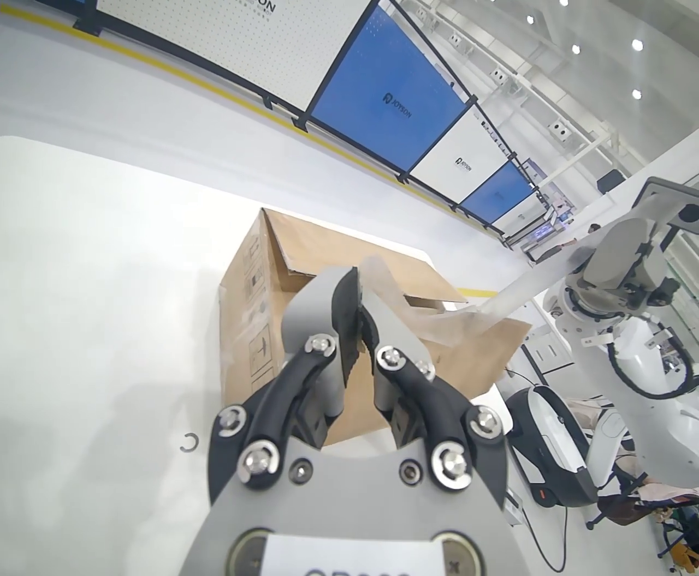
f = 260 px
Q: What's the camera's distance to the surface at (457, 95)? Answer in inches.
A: 100.8 inches
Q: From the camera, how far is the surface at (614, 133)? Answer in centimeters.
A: 422.0 centimeters
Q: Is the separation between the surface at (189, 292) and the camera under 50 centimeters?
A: yes
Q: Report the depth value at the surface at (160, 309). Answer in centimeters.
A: 31.5 centimeters
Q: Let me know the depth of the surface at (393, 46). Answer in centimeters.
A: 200.2 centimeters
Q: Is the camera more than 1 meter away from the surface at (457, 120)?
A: yes
